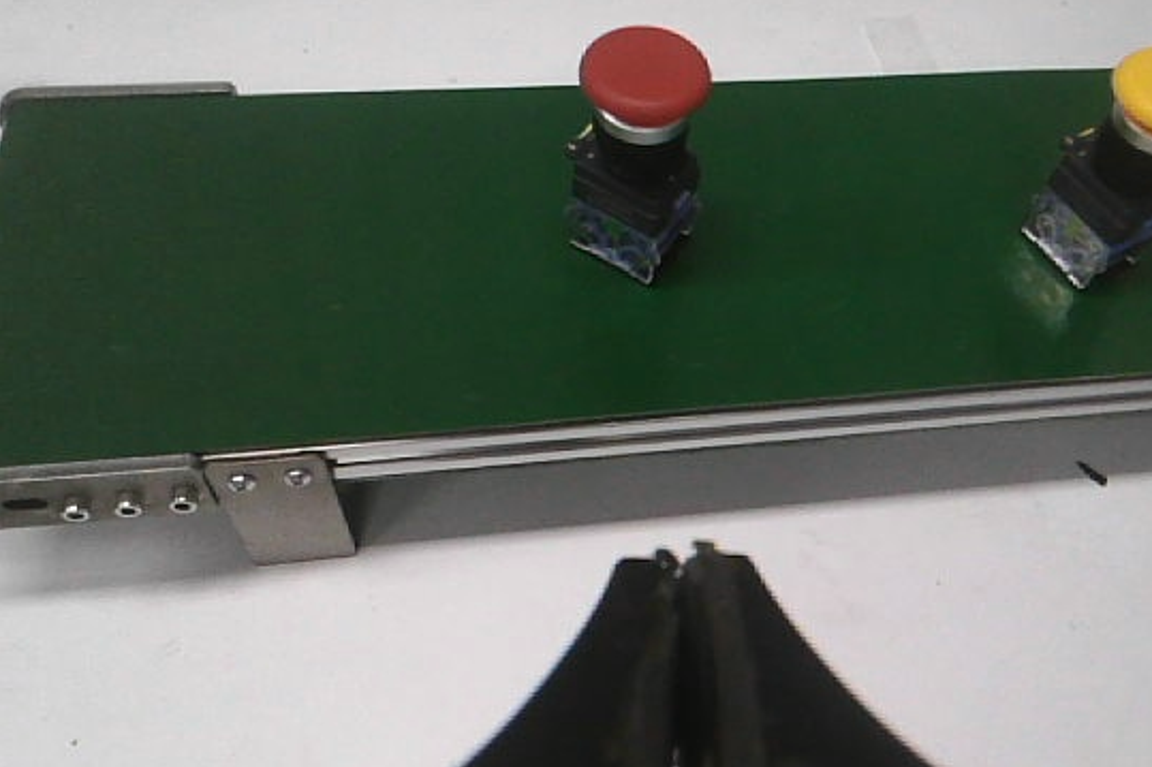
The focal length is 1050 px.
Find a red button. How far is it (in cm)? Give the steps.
Pixel: (644, 73)
Endpoints: (580, 76), (710, 76)
Apparent size = 710 - 580 = 130 px
Real size ≈ 3.7 cm
Depth = focal length · real size / apparent size = 1050 · 3.7 / 130 = 29.9 cm
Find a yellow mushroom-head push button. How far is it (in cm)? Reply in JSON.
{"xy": [1110, 197], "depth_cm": 33.8}
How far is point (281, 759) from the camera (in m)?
0.322
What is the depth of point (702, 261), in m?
0.357
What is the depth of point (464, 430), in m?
0.313
